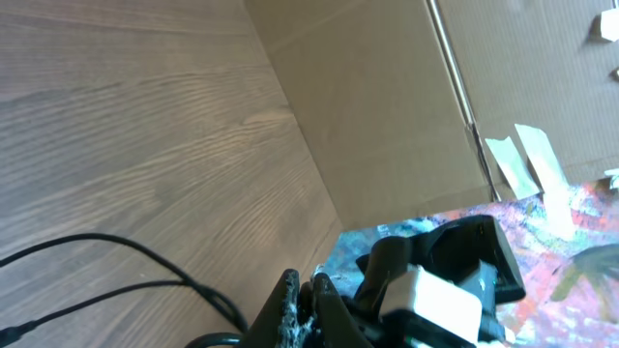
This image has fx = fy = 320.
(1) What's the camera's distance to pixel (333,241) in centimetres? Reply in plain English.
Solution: I'd say 92.3 cm.
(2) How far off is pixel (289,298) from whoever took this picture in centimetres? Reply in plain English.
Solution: Roughly 7.3 cm.
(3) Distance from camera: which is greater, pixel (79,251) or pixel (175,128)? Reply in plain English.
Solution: Pixel (175,128) is more distant.
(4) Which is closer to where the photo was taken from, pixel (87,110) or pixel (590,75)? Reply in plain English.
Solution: The nearer one is pixel (87,110).
